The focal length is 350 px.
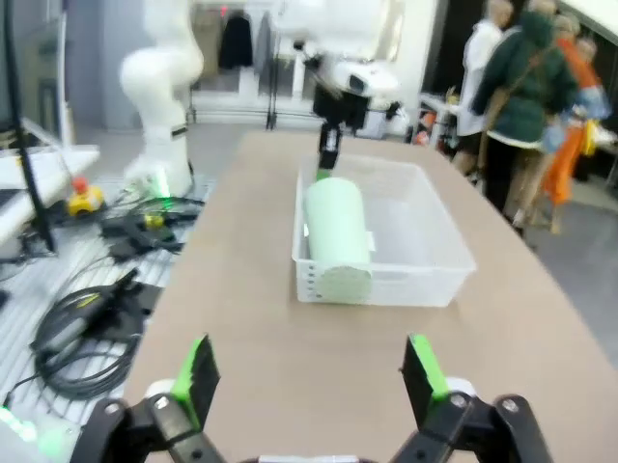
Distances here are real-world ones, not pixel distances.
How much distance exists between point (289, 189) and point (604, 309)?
86.53 inches

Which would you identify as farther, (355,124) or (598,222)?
(598,222)

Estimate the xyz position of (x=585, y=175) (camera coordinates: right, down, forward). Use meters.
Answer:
(3.634, -0.926, 3.592)

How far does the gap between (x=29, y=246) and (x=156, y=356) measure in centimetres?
51.5

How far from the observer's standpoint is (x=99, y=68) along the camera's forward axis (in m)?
3.306

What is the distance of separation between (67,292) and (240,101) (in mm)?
3641

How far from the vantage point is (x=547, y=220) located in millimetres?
2500

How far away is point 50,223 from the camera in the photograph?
67.8 cm

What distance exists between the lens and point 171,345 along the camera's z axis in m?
0.341

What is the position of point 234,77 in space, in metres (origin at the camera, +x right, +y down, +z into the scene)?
(-0.862, -1.881, 3.595)

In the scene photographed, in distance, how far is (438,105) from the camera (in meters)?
2.658

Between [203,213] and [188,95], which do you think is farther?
[188,95]

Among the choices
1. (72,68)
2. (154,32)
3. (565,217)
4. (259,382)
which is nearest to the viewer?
(259,382)

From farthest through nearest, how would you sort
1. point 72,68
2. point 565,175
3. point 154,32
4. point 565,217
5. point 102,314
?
point 72,68 → point 565,217 → point 565,175 → point 154,32 → point 102,314

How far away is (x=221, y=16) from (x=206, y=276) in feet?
11.832

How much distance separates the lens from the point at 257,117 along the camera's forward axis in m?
3.855

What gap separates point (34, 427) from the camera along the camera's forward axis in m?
0.325

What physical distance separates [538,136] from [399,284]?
1.742 metres

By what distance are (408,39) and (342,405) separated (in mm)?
3949

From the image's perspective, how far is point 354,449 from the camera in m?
0.267

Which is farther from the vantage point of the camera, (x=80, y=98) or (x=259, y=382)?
(x=80, y=98)

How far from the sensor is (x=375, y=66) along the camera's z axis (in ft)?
1.529

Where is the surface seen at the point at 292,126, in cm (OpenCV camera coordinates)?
(-21.7, -136.0, 390.3)
